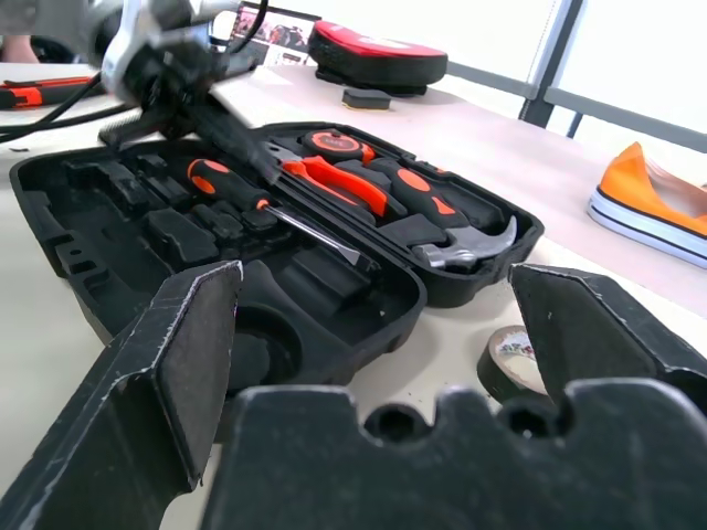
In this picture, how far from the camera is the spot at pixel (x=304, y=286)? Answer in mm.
246 millimeters.
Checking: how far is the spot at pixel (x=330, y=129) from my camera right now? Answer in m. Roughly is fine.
0.44 meters.
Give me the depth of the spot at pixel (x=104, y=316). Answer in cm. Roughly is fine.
18 centimeters.
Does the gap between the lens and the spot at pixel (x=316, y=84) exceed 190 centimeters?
No.
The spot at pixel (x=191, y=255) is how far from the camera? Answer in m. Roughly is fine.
0.24 meters.
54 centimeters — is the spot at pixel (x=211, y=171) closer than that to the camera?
Yes.
